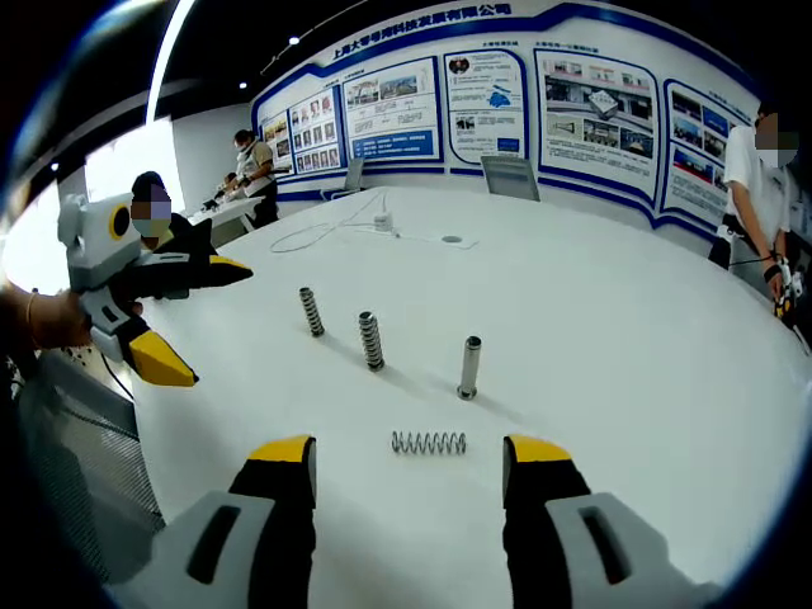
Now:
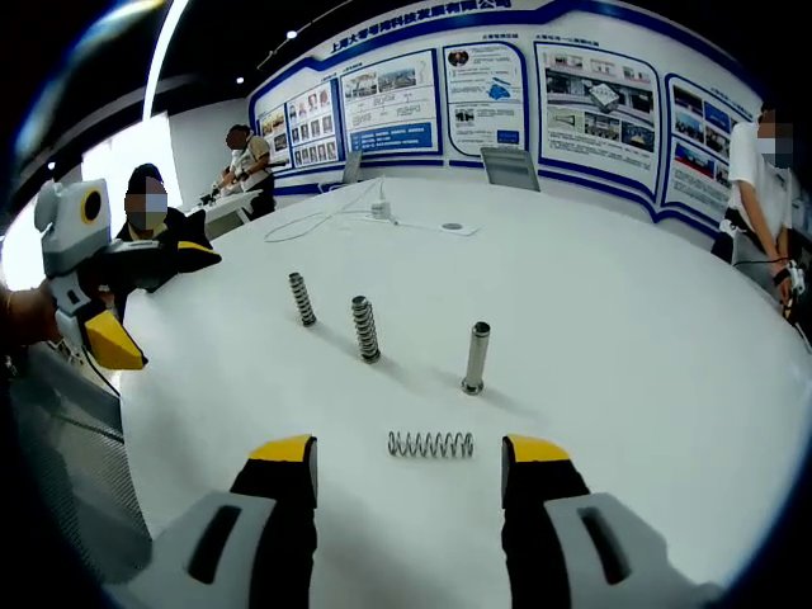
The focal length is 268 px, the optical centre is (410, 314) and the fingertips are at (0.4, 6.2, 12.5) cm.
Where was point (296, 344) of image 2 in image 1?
[304, 353]
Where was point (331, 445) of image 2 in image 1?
[340, 445]
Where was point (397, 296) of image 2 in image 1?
[399, 308]
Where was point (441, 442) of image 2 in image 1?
[438, 441]
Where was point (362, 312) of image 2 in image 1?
[368, 326]
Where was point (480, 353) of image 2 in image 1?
[473, 363]
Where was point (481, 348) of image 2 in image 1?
[474, 359]
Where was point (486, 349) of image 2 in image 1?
[478, 360]
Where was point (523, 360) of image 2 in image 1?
[513, 369]
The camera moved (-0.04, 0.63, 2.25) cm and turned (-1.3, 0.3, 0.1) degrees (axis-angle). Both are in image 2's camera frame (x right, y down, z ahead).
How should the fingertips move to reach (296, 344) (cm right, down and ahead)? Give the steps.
In image 1: (304, 353)
Lens distortion: small
With the camera's turn undone = (304, 353) rotated by (1.3, -0.3, -0.1) degrees = (303, 347)
Parallax in x = 303 - 296 = 7 px, too small to triangulate
Depth ≈ 24.3 cm
Right of the camera ≈ -11.1 cm
Down from the camera ≈ 3.0 cm
From the fingertips = (right, down, depth) - fingertips = (-11.1, 3.0, 24.3) - (0.4, 6.2, 12.5) = (-11.5, -3.2, 11.8) cm
Would the fingertips close on that exact spot? no
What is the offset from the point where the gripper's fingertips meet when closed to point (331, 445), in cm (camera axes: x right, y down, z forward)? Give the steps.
In image 1: (340, 445)
Lens distortion: too large to triangulate
Depth ≈ 15.7 cm
Right of the camera ≈ -5.2 cm
Down from the camera ≈ 8.8 cm
From the fingertips = (right, down, depth) - fingertips = (-5.2, 8.8, 15.7) - (0.4, 6.2, 12.5) = (-5.6, 2.6, 3.2) cm
Would the fingertips close on that exact spot? no
